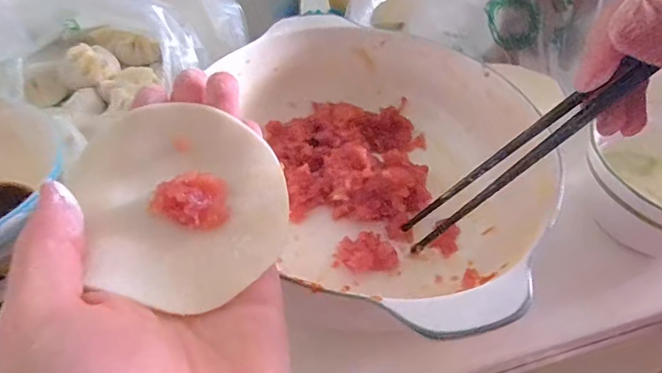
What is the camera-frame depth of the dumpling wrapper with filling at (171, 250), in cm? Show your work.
Edge pixels: (66, 186), (286, 186)
Physical span parallel to the image plane ~ 7.9 cm
Span in the image = 286 - 66 = 220 px
Focal length ~ 460 px
Distance from the camera = focal length * physical span / span in the image = 460 * 7.9 / 220 = 16.5 cm
